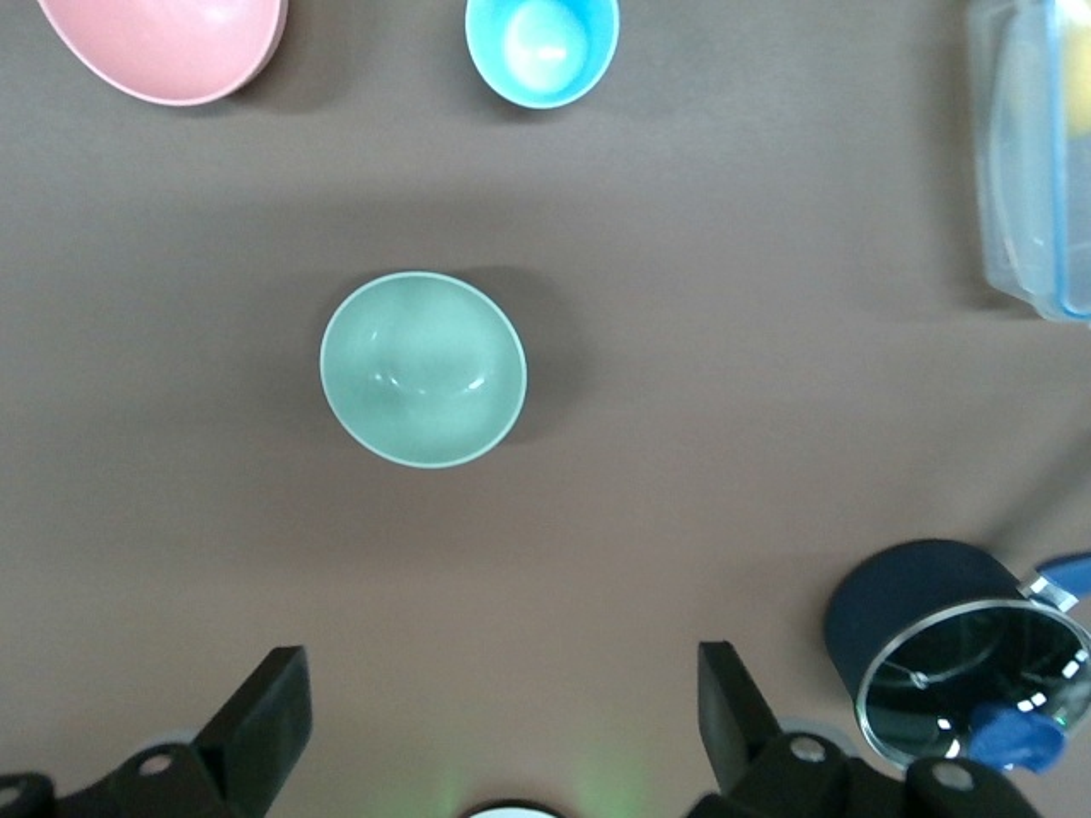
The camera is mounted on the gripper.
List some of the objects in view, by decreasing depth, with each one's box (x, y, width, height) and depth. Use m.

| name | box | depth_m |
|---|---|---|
| dark blue pot | [825, 540, 198, 160] | 0.496 |
| mint green bowl | [320, 271, 207, 198] | 0.473 |
| bright blue bowl | [465, 0, 154, 109] | 0.398 |
| pink bowl | [39, 0, 249, 106] | 0.391 |
| clear plastic container | [968, 0, 123, 322] | 0.349 |

